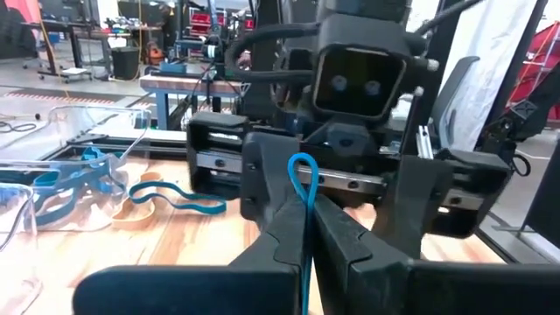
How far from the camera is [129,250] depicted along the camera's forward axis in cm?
34.8

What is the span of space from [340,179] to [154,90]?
154.8 cm

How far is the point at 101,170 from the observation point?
455mm

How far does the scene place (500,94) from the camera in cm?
196.6

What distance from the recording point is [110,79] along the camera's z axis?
5027 mm

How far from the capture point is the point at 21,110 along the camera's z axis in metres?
3.172

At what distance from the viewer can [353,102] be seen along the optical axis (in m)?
0.161

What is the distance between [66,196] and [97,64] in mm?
5608

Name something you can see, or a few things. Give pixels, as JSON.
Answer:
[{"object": "blue rubber band", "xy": [303, 175]}]

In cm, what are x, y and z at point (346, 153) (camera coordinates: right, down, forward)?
(3.7, -0.4, 16.4)

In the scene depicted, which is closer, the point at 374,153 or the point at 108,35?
the point at 374,153

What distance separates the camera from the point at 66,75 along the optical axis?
4713 millimetres

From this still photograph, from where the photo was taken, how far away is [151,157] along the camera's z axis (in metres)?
0.589

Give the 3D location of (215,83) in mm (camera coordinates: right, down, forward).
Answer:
(-347, -401, 1487)

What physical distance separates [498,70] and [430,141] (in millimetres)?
1952

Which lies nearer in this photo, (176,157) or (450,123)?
(176,157)

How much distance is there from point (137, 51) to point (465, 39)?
4.971 metres

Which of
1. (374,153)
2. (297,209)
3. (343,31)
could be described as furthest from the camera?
(374,153)
